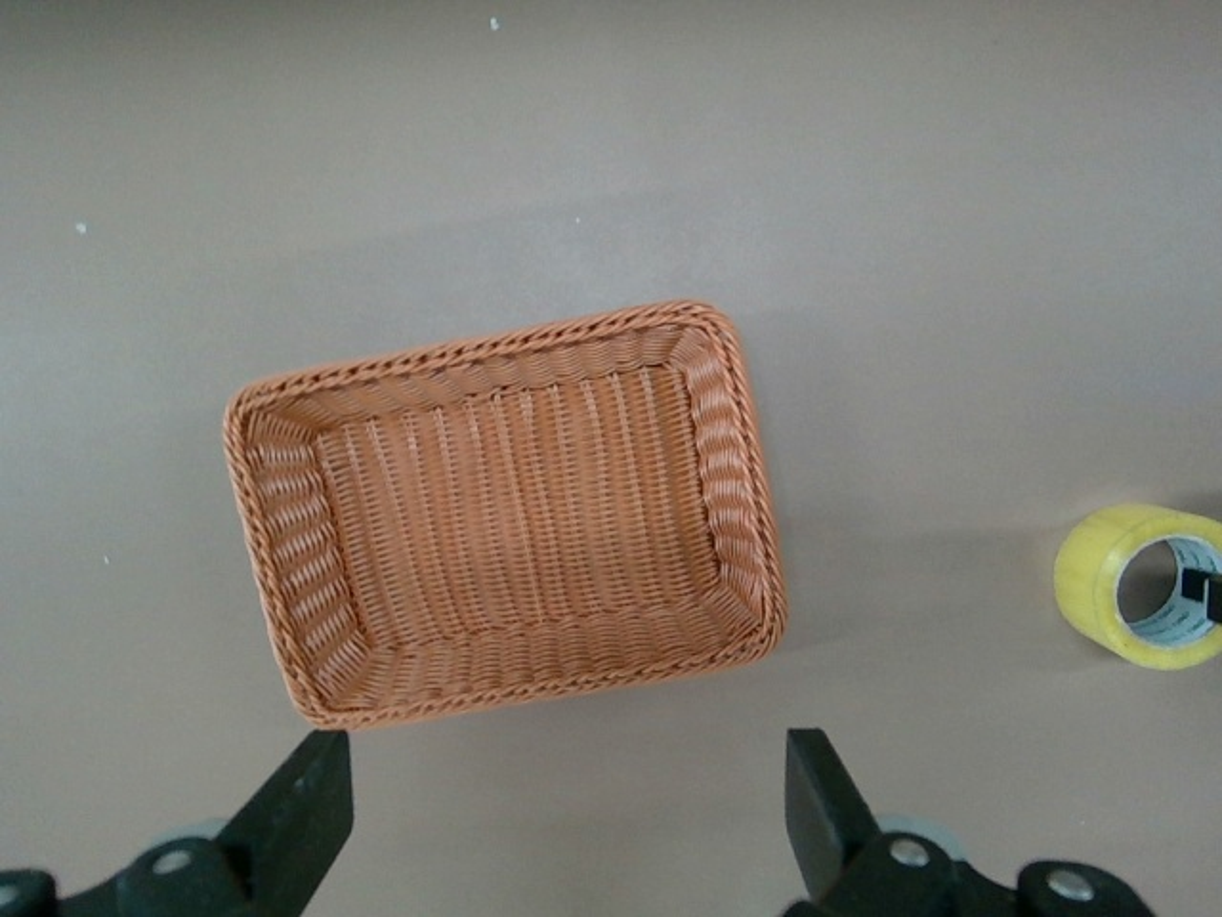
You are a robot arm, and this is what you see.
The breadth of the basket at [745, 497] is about 23.9cm.
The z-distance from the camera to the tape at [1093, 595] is 51.1cm.
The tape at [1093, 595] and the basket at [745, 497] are 25.7cm apart.
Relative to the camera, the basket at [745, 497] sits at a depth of 48.8cm.
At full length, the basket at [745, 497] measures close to 34.3cm.
